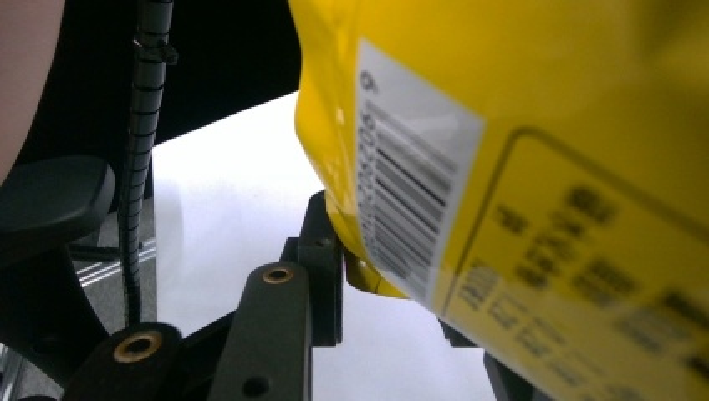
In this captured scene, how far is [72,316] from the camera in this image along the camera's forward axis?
0.30 m

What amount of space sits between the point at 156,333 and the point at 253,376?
0.072 ft

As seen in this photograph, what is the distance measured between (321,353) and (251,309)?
0.16 metres

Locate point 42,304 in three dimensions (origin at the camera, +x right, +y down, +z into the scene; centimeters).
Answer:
(-24.0, 8.0, 27.8)

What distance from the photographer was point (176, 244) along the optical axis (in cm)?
29.6

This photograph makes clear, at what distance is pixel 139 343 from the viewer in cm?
6.2

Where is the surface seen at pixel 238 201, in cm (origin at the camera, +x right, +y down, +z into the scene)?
(-10.0, 0.0, 31.8)

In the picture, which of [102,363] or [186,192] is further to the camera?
[186,192]

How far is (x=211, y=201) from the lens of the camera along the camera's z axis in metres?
0.33

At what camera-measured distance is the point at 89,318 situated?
318mm

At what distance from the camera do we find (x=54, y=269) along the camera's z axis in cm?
27.0

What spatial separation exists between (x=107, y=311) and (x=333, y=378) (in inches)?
47.54

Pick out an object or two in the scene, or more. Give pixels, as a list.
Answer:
- barcode panel (410, 208)

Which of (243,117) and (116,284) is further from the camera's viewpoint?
(116,284)

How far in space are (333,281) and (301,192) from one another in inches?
9.03

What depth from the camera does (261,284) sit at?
0.240 ft

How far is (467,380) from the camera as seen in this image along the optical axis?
18.6 centimetres

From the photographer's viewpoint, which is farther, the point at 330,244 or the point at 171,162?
the point at 171,162
